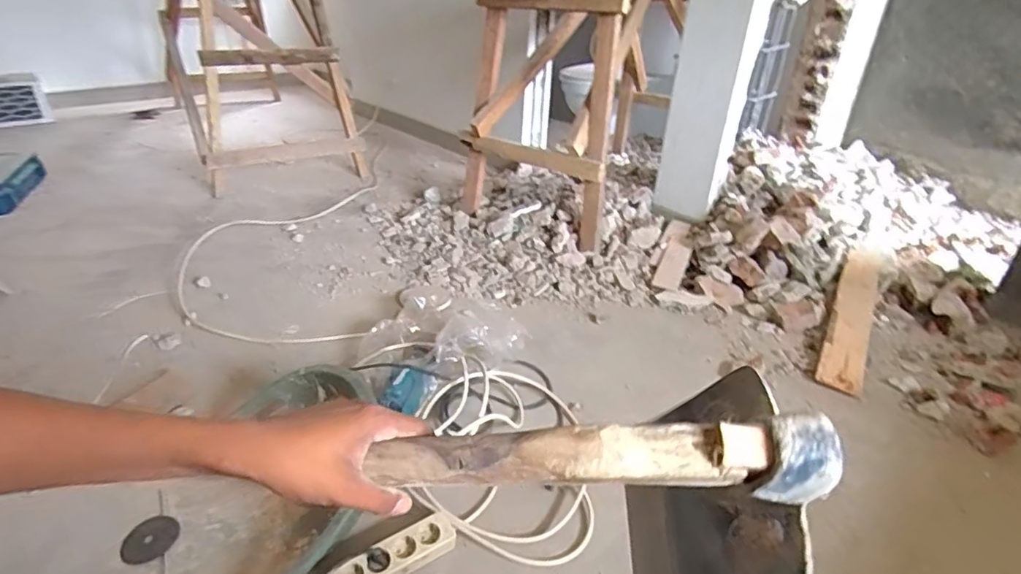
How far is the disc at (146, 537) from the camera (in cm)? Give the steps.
Endpoints: (173, 517), (126, 564)
Actual size ≈ 11.2 cm
Apparent size = √((173 - 126)² + (564 - 517)²) = 66 px
Focal length ≈ 560 px
Distance = focal length × actual size / apparent size = 560 × 11.2 / 66 = 95.0 cm
